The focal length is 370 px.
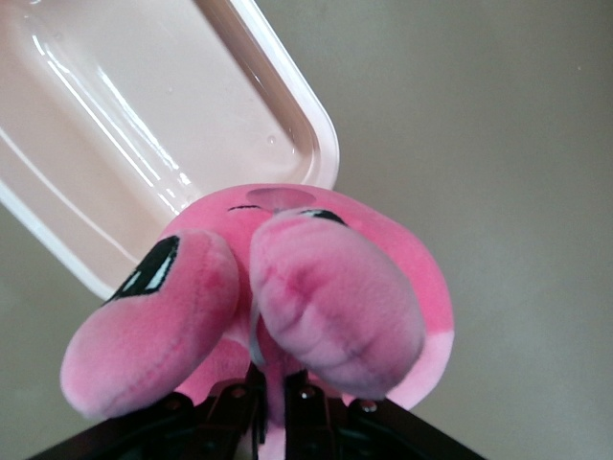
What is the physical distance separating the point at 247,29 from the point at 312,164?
0.446 feet

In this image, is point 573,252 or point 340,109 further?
point 573,252

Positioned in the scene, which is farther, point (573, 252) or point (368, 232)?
point (573, 252)

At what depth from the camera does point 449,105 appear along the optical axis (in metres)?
0.397

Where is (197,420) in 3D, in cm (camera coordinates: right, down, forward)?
(-3.4, 5.7, 11.1)

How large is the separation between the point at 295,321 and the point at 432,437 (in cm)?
4.7

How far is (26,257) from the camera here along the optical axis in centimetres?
44.6

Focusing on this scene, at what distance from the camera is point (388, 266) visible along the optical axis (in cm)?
11.5

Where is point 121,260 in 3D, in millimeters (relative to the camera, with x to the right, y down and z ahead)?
(-173, 26, 339)

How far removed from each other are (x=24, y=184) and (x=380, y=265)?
12.04 inches

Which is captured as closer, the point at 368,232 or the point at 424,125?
the point at 368,232

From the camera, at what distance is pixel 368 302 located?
0.105 metres

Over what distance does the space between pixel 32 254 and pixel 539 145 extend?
0.607 metres

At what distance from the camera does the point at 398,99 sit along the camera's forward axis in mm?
394

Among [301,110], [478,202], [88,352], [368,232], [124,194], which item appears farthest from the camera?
[478,202]

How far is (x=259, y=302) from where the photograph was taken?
0.114m

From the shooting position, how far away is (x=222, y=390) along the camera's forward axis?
0.393 feet

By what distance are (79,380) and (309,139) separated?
316 millimetres

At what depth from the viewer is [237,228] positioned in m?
0.147

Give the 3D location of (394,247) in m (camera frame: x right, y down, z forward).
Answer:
(0.037, 0.007, 0.160)

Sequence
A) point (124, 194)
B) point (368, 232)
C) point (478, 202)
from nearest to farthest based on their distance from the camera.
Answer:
point (368, 232) → point (124, 194) → point (478, 202)

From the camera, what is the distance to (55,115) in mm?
371

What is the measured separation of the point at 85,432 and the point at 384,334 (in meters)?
0.085
